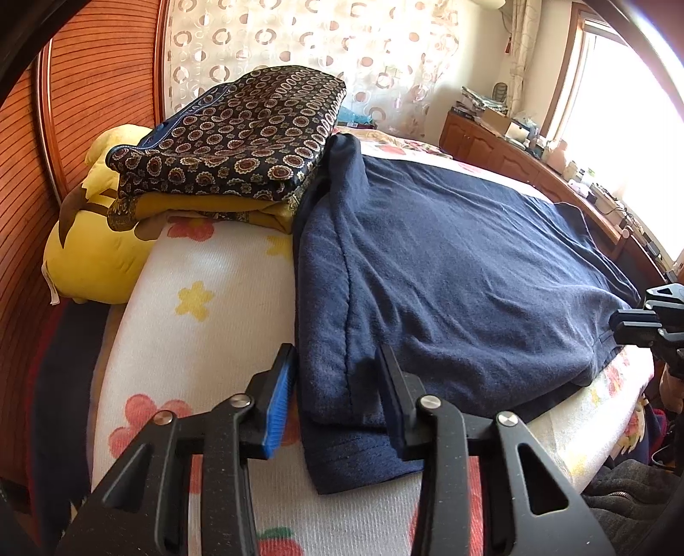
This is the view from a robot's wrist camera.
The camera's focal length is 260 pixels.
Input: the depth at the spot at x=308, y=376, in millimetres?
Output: 102 millimetres
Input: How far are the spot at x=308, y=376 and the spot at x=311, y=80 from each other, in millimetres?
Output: 344 millimetres
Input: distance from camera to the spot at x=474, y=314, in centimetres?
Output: 14.1 centimetres
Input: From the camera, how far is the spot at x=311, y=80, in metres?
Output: 0.263 metres
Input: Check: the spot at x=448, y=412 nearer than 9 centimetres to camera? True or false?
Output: true
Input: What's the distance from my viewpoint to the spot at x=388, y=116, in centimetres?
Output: 172.6 centimetres
